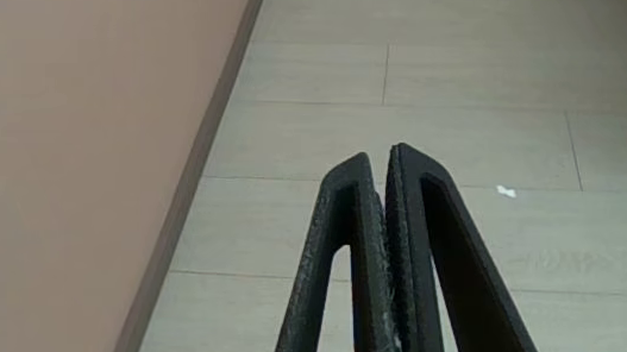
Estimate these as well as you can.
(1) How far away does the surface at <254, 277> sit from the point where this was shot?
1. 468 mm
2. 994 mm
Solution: 2
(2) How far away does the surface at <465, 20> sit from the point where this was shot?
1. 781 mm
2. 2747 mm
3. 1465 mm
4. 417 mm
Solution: 3
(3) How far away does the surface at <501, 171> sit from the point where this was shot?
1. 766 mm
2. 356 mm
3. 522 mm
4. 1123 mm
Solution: 4
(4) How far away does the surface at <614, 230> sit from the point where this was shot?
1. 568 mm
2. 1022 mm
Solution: 2
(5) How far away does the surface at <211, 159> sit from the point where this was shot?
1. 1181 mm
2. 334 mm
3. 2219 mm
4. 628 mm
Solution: 1
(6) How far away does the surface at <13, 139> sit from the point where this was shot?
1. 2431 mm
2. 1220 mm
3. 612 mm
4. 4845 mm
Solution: 3
